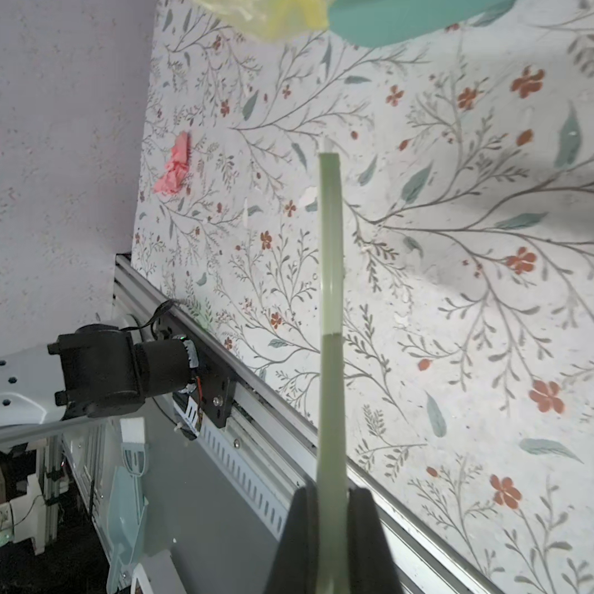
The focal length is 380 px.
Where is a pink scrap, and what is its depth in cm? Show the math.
Location: (177, 168)
Edges: (164, 193), (189, 139)
Size in the image = √((189 − 164)² + (193 − 139)²) = 60 px
Real size ≈ 8.4 cm
Distance from the camera = focal length × real size ÷ size in the image = 380 × 8.4 ÷ 60 = 53.2 cm
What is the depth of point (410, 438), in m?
0.28
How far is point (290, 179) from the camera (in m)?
0.36
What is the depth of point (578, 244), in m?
0.20
